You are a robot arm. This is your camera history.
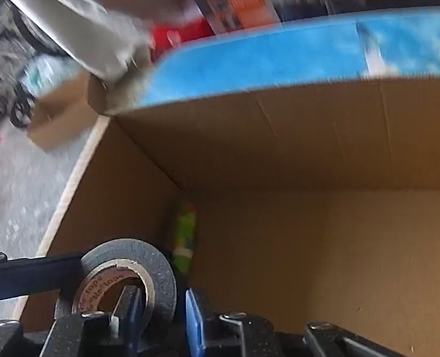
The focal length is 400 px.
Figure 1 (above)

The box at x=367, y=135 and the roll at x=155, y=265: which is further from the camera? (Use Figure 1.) the box
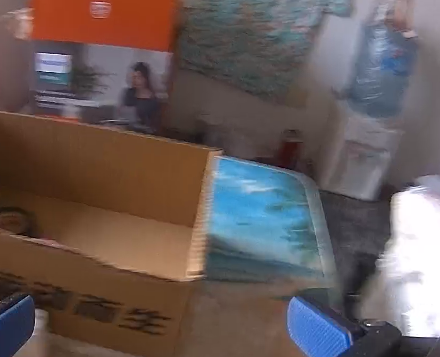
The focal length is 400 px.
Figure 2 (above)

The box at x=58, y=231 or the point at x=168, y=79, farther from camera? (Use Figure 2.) the point at x=168, y=79
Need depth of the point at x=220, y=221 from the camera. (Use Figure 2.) roughly 21.1 inches
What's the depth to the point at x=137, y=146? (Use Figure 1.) roughly 13.2 inches
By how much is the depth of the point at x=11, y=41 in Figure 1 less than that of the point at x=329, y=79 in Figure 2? 9.5 inches
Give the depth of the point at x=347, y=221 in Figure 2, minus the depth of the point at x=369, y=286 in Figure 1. 50.7 inches
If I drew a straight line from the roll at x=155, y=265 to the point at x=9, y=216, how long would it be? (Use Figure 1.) roughly 56.2 inches
